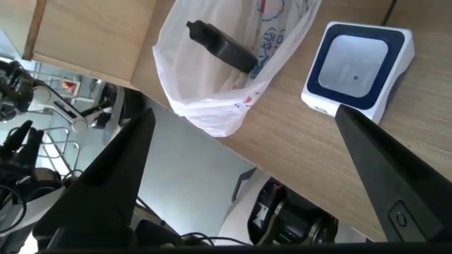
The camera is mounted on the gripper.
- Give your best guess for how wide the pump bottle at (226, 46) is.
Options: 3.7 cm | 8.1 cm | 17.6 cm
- 3.7 cm
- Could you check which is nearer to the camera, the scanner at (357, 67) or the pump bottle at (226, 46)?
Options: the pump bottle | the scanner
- the scanner
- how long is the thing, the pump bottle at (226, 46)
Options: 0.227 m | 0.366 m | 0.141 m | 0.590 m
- 0.141 m
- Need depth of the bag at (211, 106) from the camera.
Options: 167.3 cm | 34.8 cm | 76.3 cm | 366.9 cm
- 34.8 cm
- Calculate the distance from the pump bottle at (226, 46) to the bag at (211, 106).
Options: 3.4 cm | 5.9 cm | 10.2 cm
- 10.2 cm
